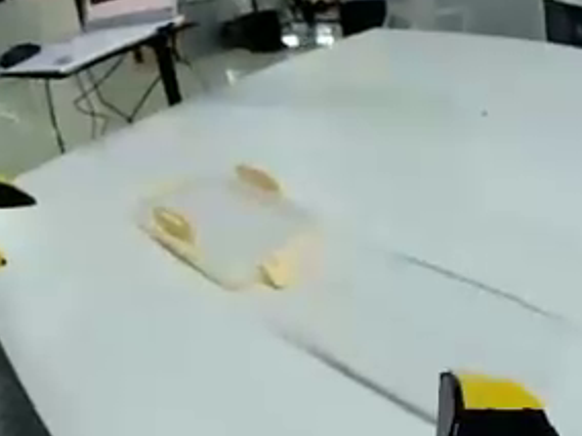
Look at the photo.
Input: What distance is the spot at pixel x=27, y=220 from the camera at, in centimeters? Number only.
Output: 43.5
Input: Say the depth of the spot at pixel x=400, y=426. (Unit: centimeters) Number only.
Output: 21.0
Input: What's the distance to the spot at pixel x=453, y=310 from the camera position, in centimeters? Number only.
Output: 27.7
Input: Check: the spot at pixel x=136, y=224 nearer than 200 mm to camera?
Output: no
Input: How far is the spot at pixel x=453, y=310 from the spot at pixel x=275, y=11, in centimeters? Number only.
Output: 533.9
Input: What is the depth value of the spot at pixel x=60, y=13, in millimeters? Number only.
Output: 4378
